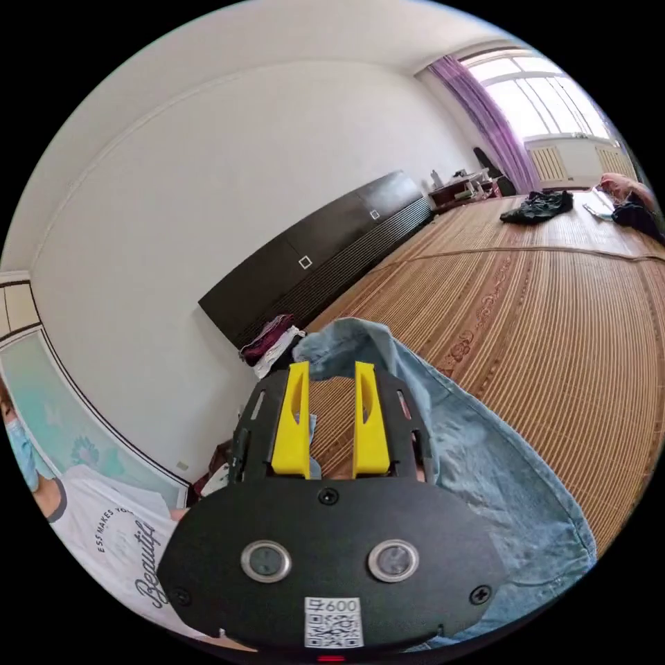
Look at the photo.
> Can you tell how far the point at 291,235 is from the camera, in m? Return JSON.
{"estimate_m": 1.432}
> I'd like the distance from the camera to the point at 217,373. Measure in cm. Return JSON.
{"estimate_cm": 149.4}
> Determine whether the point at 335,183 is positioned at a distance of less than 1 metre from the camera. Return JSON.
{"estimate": false}
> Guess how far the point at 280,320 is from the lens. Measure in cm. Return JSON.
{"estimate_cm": 118.2}
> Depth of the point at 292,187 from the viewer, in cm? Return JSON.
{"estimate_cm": 135.8}
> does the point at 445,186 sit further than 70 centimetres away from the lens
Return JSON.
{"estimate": true}
